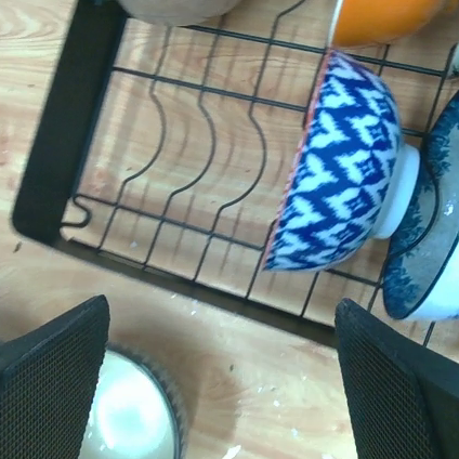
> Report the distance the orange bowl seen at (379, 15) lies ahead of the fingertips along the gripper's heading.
Roughly 14.2 centimeters.
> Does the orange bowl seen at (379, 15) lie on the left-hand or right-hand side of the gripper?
Right.
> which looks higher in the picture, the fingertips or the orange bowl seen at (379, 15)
The orange bowl seen at (379, 15).
